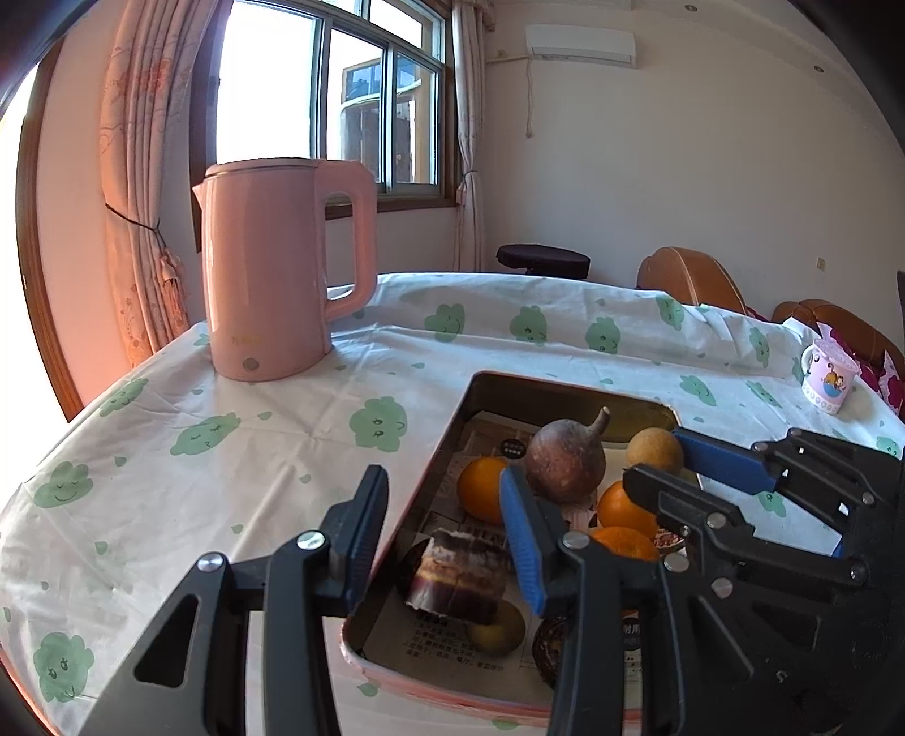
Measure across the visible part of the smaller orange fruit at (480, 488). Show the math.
True span: about 3.4 cm
Opposite edges: (478, 519), (483, 456)
Apparent span = sqrt((483 - 478)^2 + (519 - 456)^2) = 63 px
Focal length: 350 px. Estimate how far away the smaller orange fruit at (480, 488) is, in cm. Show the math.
Depth = focal length * true span / apparent span = 350 * 3.4 / 63 = 18.9 cm
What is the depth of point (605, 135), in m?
1.721
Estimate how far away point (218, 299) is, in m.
0.273
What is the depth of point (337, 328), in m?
0.407
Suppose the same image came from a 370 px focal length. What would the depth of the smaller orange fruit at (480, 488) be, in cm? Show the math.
Depth = focal length * true span / apparent span = 370 * 3.4 / 63 = 20.0 cm
